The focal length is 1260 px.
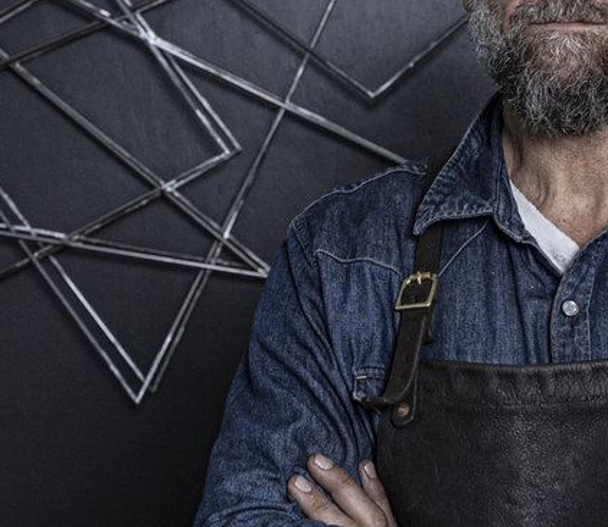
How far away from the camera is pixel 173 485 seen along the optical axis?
6.56 feet

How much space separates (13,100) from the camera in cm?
199

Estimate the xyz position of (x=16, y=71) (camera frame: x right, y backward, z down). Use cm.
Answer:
(-45, -197, -30)

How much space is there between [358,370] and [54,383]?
0.81 meters

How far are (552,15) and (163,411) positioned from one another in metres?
0.96

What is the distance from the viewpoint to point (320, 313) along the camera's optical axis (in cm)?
137

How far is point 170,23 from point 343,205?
0.67 m

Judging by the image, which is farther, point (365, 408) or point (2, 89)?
point (2, 89)

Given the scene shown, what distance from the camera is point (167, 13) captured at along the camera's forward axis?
198cm

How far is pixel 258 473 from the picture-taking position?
1.28 m

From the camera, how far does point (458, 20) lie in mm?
1966

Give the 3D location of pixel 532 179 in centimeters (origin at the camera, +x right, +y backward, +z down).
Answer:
(26, -142, -10)

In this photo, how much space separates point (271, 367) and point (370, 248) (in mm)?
174

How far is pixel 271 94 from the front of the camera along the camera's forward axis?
197 centimetres

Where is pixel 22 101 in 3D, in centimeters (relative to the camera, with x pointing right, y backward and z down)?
(-44, -199, -26)

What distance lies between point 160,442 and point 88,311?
24 centimetres

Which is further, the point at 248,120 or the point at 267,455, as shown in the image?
the point at 248,120

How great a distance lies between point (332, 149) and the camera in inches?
78.2

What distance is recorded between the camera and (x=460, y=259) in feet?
4.48

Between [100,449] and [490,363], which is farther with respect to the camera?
[100,449]

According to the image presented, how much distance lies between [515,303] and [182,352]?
79cm
